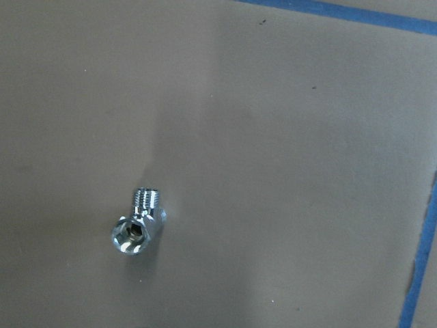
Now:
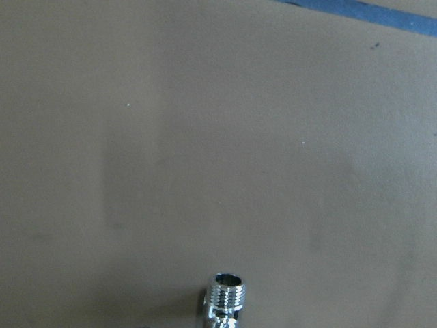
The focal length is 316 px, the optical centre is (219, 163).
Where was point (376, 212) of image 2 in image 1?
[269, 148]
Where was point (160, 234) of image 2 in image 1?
[108, 165]
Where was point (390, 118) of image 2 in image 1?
[276, 75]
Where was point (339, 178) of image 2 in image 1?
[239, 121]
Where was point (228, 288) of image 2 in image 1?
[145, 192]
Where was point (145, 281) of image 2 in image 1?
[98, 201]
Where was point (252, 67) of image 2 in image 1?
[172, 40]
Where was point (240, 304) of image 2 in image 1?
[155, 205]
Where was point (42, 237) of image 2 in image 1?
[25, 168]
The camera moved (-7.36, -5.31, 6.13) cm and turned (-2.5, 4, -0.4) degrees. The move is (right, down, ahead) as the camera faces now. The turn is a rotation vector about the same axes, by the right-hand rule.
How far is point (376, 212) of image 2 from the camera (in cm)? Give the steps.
Match in image 1: (269, 148)
Lens distortion: small
Corrected for the turn = (269, 148) rotated by (2.5, -4, 0.4) degrees = (247, 135)
Shift in x = 247 − 376 = -129 px
Pixels from centre = 247 − 219 = 28 px
Depth = (focal length × move right − pixels from centre × move ahead) / shift = (316 × (-7.36) − 28 × 6.13) / (-129) = (-2325.76 − 171.64) / (-129) = -2497.4 / (-129) = 19.4 cm
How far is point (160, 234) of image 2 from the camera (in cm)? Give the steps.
Match in image 1: (108, 165)
Lens distortion: small
Corrected for the turn = (108, 165) rotated by (2.5, -4, 0.4) degrees = (82, 150)
Shift in y = 150 − 234 = -84 px
Pixels from centre = 150 − 163 = -13 px
Depth = (focal length × move down − pixels from centre × move ahead) / shift = (316 × (-5.31) − (-13) × 6.13) / (-84) = (-1677.96 − (-79.69)) / (-84) = -1598.27 / (-84) = 19.0 cm
